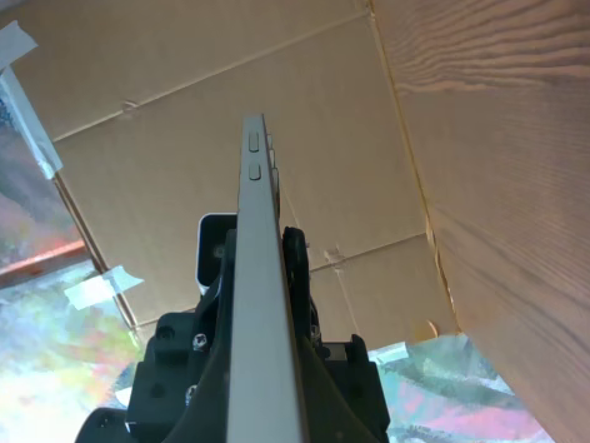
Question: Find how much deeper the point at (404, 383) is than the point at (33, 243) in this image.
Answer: 14.5 centimeters

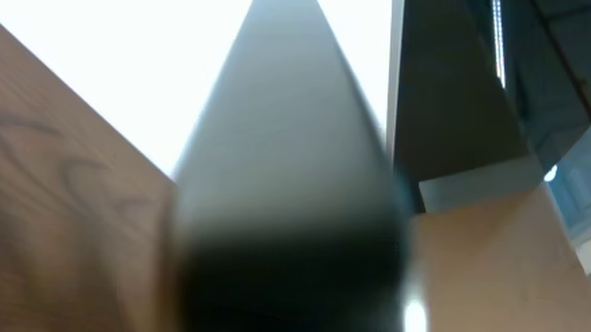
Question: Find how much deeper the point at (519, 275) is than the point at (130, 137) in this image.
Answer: 43.0 centimeters

